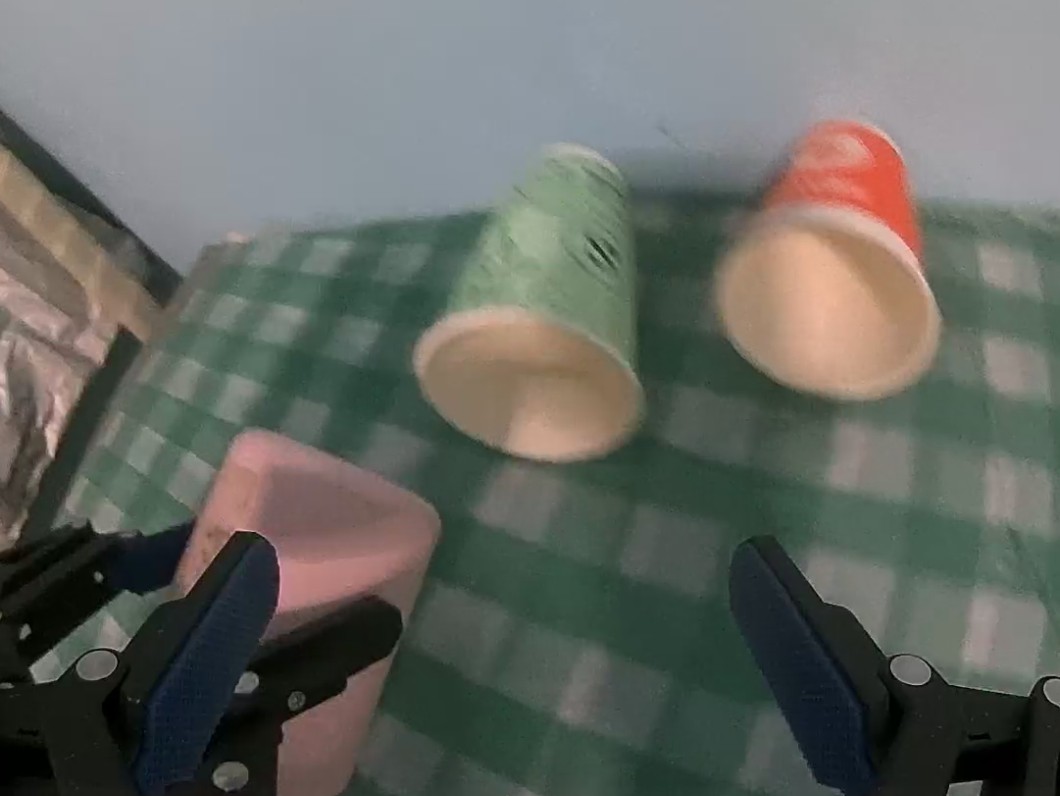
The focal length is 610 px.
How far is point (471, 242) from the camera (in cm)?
35.6
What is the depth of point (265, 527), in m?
0.136
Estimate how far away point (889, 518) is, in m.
0.191
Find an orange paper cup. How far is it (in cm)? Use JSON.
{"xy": [822, 290], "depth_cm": 24.2}
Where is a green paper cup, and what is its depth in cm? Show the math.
Location: (528, 360)
Edges: (491, 446), (628, 210)
Size in the image = √((628 − 491)² + (446 − 210)²) = 273 px
Real size ≈ 12.0 cm
Depth = focal length × real size ÷ size in the image = 610 × 12.0 ÷ 273 = 26.8 cm
